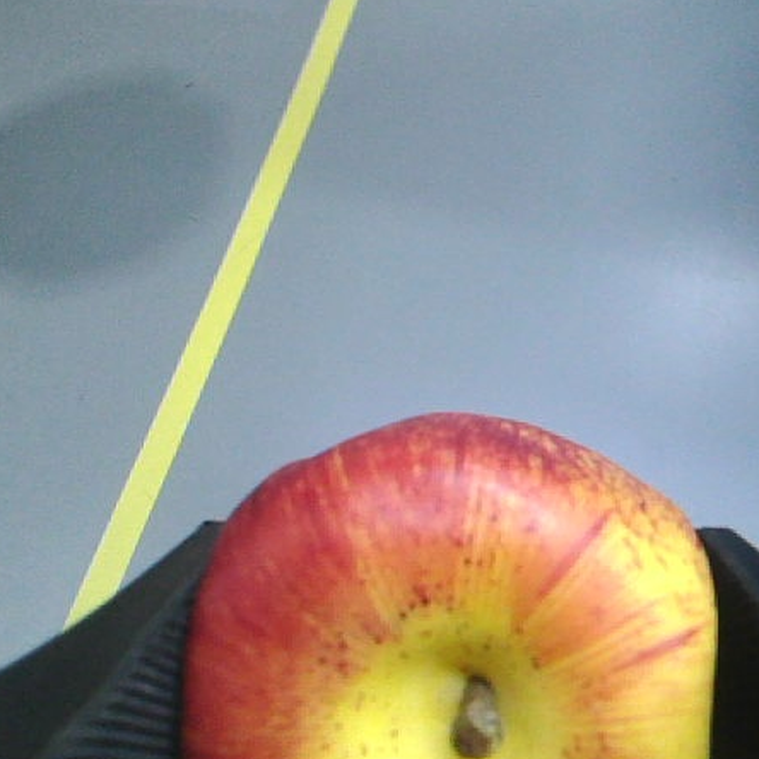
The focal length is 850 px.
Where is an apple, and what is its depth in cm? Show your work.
Position in the image: (452, 616)
Opposite edges: (194, 612), (715, 612)
Size in the image = 715 - 194 = 521 px
Physical size: about 6.4 cm
Depth = focal length * physical size / size in the image = 850 * 6.4 / 521 = 10.4 cm
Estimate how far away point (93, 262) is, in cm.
145.8
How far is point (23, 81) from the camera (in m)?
1.69
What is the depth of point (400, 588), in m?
0.10
